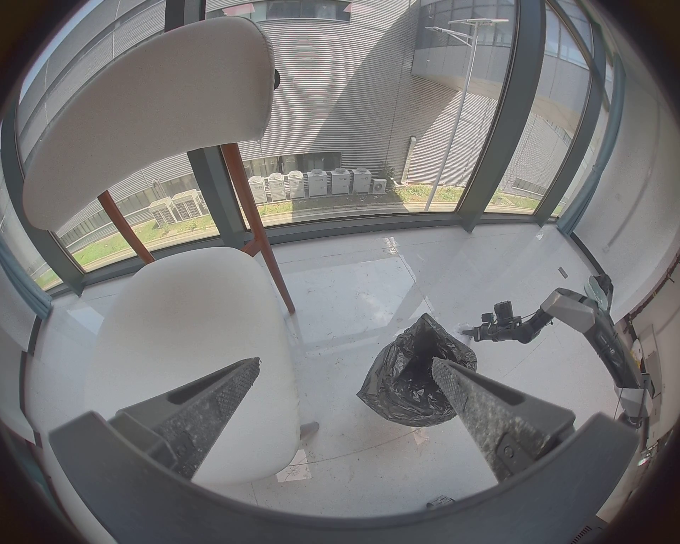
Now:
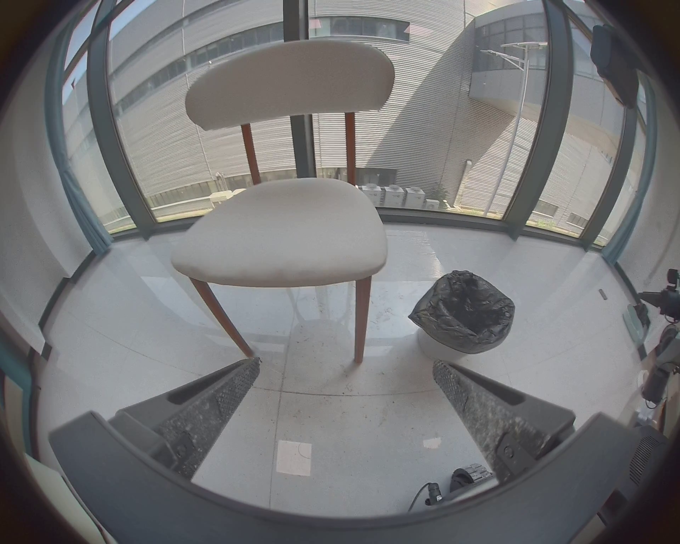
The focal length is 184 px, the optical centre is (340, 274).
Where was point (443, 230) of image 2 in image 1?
[392, 235]
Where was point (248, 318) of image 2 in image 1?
hidden
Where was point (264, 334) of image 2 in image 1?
hidden
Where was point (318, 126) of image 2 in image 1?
hidden
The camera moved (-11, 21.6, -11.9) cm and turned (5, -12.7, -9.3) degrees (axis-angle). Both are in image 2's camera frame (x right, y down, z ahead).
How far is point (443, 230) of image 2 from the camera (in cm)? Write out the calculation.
Same point in image 1: (392, 235)
Lens distortion: too large to triangulate
Depth by eye ~ 107.1 cm
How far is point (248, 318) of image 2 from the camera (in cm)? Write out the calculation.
Same point in image 1: hidden, so can't triangulate
Depth by eye ~ 66.4 cm
